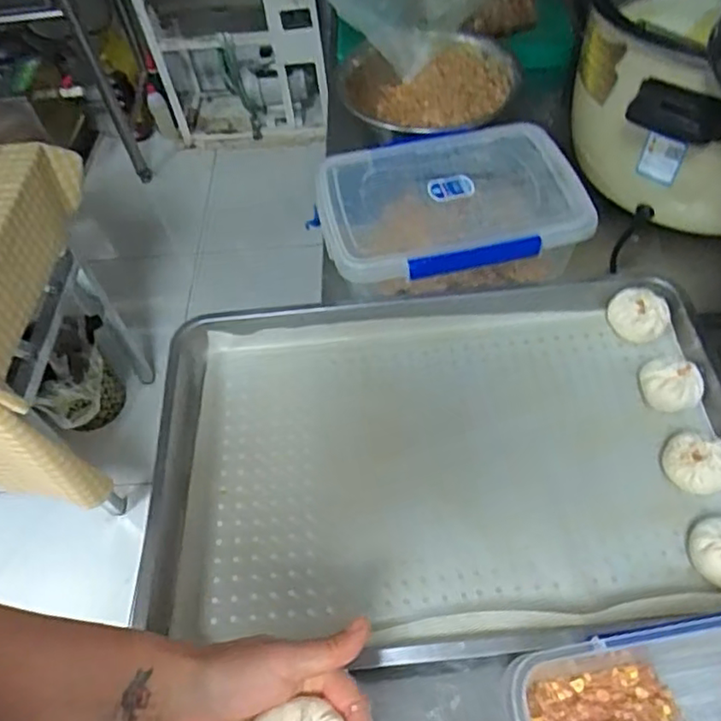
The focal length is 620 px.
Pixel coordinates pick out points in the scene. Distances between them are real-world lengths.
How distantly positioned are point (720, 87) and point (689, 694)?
1.847 ft

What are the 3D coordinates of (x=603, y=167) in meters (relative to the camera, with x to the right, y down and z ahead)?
(0.317, -0.251, 0.795)

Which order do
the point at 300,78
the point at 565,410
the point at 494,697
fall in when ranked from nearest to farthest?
the point at 494,697
the point at 565,410
the point at 300,78

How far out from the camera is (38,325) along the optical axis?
120.5cm

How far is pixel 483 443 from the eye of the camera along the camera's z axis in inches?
26.06

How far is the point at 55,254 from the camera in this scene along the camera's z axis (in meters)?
1.250

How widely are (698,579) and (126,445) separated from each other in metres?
1.457

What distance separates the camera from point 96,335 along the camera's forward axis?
155.6 cm

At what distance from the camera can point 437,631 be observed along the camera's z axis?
518 millimetres

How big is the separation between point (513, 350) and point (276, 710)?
473mm

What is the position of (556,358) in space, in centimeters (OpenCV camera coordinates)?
(22.8, -0.2, 71.0)

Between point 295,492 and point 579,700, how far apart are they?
31.5 cm

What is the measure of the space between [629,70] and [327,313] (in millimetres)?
433

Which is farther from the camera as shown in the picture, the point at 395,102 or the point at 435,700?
the point at 395,102

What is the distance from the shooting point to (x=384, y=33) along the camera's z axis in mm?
940

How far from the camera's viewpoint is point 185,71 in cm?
230.8

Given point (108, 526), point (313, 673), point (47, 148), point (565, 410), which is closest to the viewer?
point (313, 673)

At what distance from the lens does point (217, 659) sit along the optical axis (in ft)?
1.185

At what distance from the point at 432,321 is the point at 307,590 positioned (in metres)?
0.335

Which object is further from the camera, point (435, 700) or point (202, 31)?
point (202, 31)

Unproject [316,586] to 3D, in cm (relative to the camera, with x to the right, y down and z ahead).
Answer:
(-4.1, 21.0, 57.1)

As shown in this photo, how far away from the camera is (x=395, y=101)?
1.005 meters

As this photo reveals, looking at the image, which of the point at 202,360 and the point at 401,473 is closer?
the point at 401,473
